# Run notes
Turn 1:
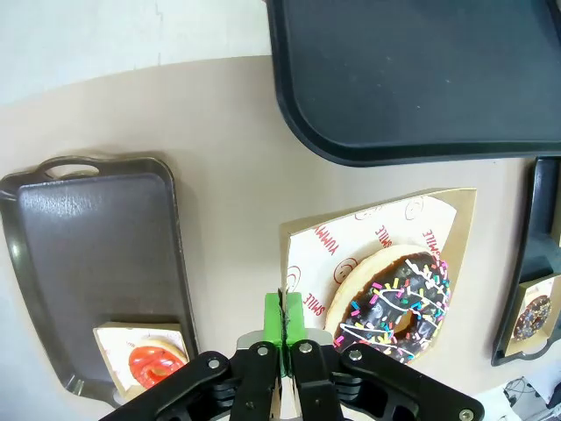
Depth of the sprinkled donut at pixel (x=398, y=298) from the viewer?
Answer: 6.3in.
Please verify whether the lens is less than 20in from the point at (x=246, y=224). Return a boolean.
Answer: True
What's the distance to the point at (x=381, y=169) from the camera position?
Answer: 14.2in.
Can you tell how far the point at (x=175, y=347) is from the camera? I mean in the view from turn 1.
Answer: 15.0in.
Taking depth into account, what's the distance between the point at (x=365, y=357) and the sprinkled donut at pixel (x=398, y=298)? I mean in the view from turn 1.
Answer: 2.9in.
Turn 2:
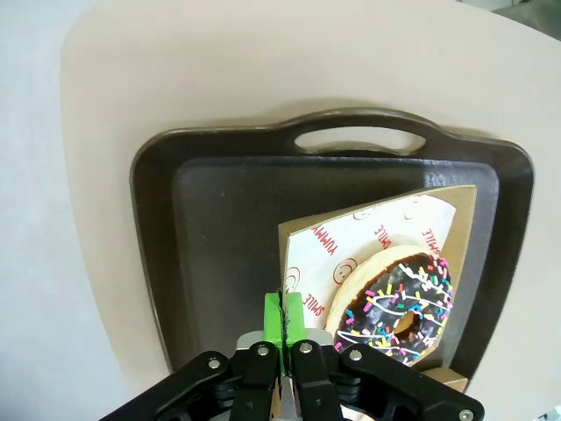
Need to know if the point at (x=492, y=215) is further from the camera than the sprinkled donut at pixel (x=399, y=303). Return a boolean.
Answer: True
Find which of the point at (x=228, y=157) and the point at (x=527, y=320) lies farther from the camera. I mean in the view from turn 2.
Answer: The point at (x=527, y=320).
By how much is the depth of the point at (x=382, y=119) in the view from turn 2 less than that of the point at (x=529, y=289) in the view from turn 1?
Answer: 8.5in.
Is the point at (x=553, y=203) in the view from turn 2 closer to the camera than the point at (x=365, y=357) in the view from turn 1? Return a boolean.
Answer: False
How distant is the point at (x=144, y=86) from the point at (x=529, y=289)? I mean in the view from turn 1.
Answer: 24.1in.
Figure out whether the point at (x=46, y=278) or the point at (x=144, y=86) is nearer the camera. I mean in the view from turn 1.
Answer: The point at (x=144, y=86).
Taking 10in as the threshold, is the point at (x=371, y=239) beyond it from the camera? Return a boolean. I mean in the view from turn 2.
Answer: False
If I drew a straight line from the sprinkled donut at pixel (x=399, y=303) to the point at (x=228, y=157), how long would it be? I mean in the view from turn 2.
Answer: 5.4in.
